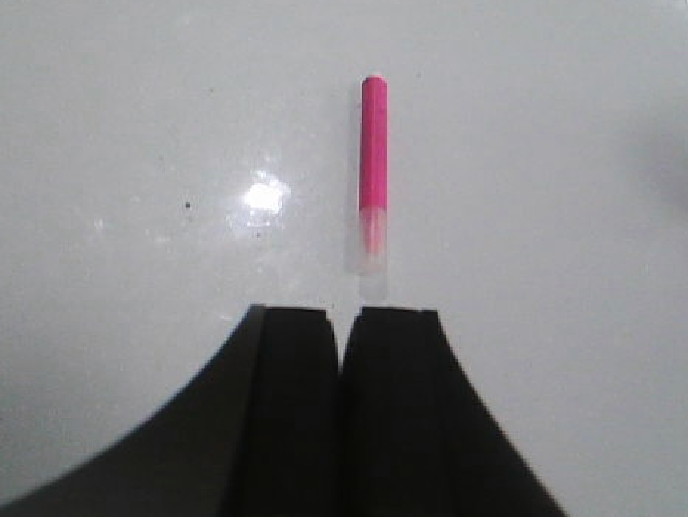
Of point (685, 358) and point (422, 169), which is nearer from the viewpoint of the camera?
point (685, 358)

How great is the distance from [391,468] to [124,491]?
27 millimetres

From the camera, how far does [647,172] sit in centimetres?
42.0

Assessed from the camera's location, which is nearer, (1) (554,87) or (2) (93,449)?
(2) (93,449)

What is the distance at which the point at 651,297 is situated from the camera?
38.6 cm

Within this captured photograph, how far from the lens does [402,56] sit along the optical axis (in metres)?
0.450

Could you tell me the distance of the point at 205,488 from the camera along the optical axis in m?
0.072

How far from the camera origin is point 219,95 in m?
0.431

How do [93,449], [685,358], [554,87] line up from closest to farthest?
[93,449] → [685,358] → [554,87]

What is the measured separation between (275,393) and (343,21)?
406 millimetres

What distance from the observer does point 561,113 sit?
0.436m

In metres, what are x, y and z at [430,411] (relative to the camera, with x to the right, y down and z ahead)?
(0.010, 0.018, 0.090)

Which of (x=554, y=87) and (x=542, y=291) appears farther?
(x=554, y=87)

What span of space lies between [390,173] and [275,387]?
326 millimetres

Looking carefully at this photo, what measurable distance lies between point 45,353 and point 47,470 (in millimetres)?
55

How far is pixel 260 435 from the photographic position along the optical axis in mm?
86

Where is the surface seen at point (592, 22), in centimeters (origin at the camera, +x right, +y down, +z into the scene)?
(16.4, -15.5, 46.9)

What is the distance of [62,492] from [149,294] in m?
0.312

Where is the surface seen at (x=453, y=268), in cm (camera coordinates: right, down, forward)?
(5.9, 0.5, 38.8)

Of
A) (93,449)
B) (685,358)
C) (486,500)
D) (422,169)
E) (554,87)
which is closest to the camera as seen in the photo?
(486,500)

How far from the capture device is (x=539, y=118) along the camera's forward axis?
434mm

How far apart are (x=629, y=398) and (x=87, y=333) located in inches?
10.52

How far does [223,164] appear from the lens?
409 millimetres
